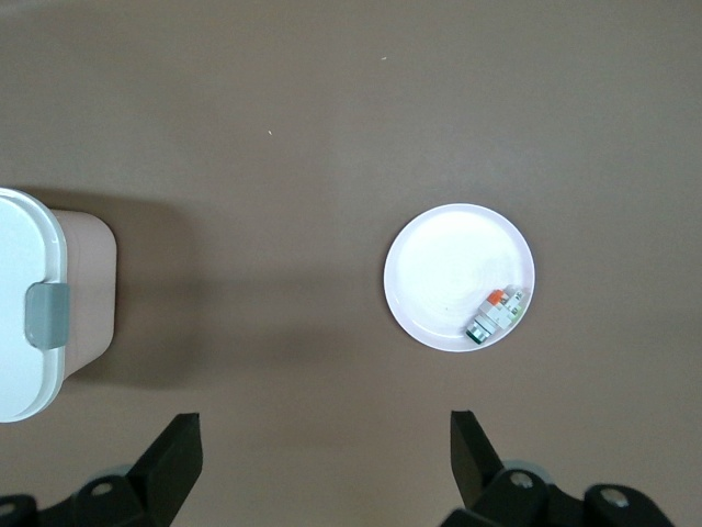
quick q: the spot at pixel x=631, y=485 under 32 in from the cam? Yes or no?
yes
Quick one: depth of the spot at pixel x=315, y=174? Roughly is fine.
21 in
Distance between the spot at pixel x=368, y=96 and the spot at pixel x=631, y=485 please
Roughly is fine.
24 in
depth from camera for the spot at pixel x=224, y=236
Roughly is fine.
22 in
